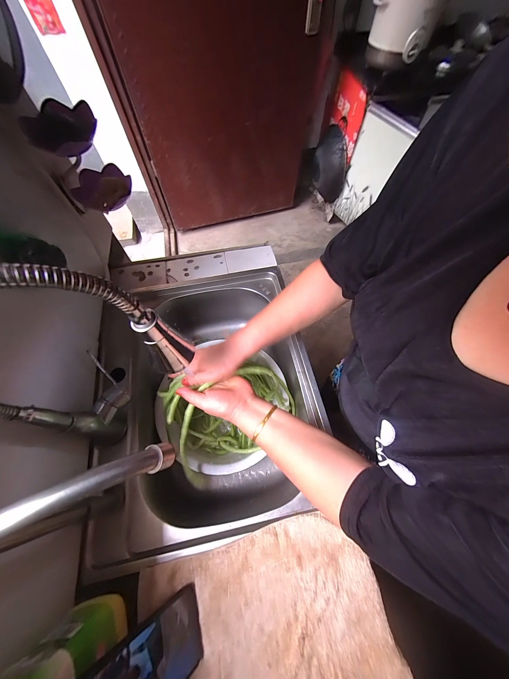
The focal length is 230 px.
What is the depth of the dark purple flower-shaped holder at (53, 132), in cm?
37.7
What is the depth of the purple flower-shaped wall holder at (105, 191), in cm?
46.3
